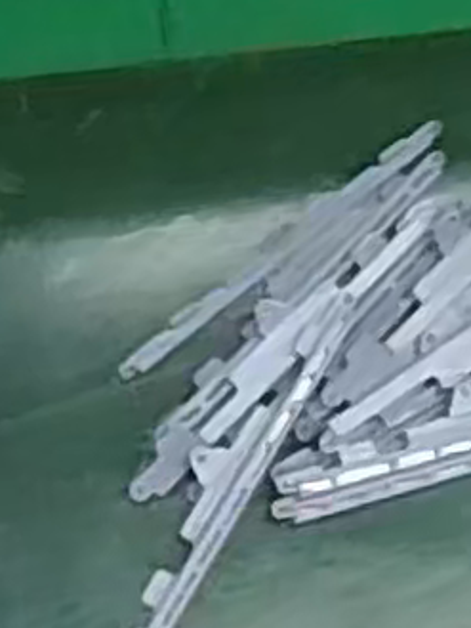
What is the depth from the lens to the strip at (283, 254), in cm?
31.6
